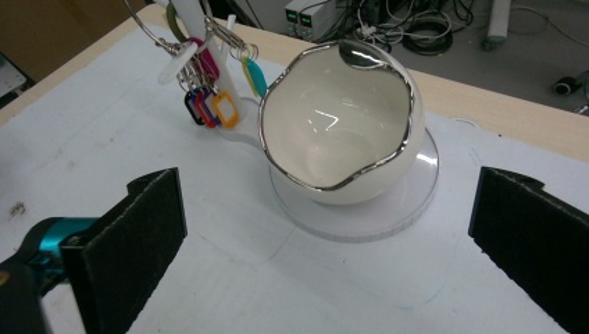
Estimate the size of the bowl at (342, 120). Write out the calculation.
Real size ~ 12.1 cm
Edge pixels: (285, 181), (401, 65)
Size in pixels = sqrt((401 - 285)**2 + (181 - 65)**2) = 164 px
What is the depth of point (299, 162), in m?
0.29
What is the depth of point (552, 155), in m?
0.28
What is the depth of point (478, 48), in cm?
130.0
